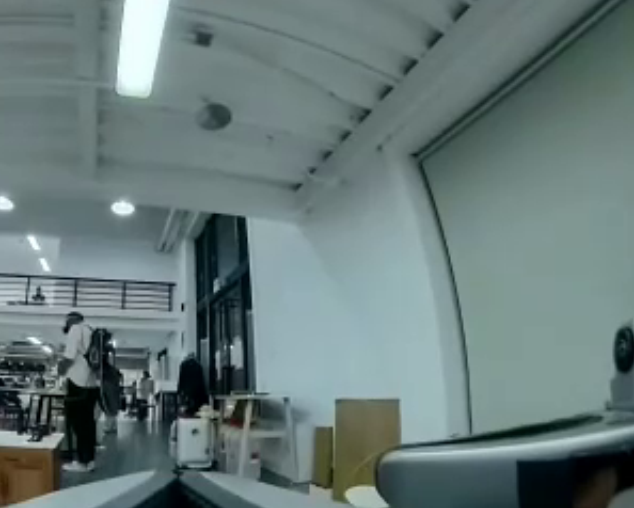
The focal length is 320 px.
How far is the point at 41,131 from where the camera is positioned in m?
1.72

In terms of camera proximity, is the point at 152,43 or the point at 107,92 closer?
the point at 152,43

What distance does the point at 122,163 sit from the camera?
2.31 metres

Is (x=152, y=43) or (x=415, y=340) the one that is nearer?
(x=152, y=43)

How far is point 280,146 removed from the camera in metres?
2.65

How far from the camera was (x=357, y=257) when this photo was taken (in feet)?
8.70

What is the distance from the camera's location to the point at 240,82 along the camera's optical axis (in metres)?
1.98

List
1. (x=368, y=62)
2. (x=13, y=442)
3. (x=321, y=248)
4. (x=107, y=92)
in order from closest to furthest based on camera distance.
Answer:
(x=13, y=442) → (x=107, y=92) → (x=368, y=62) → (x=321, y=248)

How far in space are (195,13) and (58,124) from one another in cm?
122.5

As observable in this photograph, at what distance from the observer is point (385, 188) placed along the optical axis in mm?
2498

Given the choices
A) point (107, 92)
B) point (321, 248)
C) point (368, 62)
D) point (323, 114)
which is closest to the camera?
point (107, 92)

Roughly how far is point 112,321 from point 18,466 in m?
3.67

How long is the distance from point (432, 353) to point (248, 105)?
6.380 ft

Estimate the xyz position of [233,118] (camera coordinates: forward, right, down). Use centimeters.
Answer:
(225.0, -53.1, -98.2)

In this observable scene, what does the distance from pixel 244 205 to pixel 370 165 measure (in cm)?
109.9

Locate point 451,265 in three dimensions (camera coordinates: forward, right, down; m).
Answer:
(2.238, 0.876, 0.059)

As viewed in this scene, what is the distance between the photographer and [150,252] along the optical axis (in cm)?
496.6

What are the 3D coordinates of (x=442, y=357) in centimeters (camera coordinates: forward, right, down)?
(193.0, 75.8, 56.8)

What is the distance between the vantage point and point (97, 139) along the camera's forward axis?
1.99 m

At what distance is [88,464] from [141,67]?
3.23 m

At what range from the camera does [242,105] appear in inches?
85.14

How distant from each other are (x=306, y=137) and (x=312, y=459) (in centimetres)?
262.0
